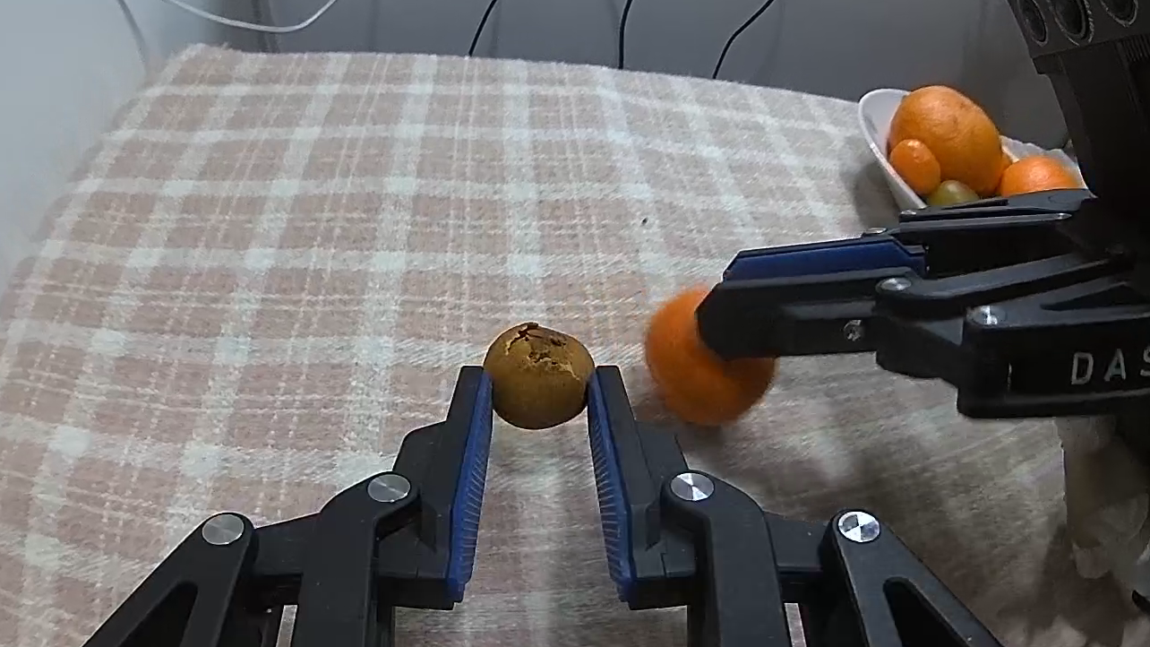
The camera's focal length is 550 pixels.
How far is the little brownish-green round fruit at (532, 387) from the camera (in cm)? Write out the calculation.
Physical size ≈ 2.4 cm
Edges: (520, 426), (552, 329)
Size in the image = sqrt((552 - 520)^2 + (426 - 329)^2) = 102 px
Depth = focal length * physical size / size in the image = 550 * 2.4 / 102 = 12.9 cm
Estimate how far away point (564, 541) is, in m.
0.128
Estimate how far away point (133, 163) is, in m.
0.201
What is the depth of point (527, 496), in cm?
13.6
